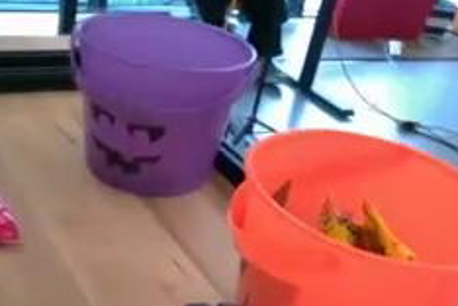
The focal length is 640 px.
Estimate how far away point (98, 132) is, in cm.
51.7
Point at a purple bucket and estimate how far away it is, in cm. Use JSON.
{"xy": [163, 48], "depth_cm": 56.9}
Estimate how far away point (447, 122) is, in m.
3.319
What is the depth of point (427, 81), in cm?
391.0
